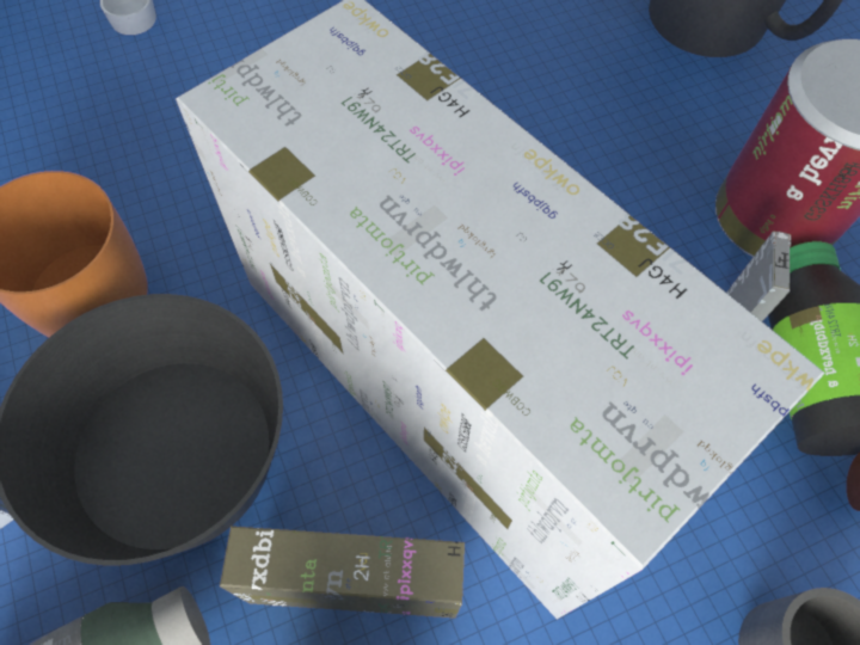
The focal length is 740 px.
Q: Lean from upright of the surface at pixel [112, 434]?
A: 90°
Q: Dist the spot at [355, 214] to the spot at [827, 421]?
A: 25 cm
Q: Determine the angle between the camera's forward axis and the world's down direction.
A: 27°
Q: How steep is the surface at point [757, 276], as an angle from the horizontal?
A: 90°
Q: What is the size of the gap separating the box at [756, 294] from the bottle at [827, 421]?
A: 1 cm
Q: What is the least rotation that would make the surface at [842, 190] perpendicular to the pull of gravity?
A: 90°
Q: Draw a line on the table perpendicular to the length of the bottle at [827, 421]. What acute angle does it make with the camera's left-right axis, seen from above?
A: 1°
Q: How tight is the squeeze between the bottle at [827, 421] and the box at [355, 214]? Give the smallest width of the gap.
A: 6 cm
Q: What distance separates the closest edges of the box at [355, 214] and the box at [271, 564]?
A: 2 cm
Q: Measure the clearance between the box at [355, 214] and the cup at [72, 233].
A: 6 cm
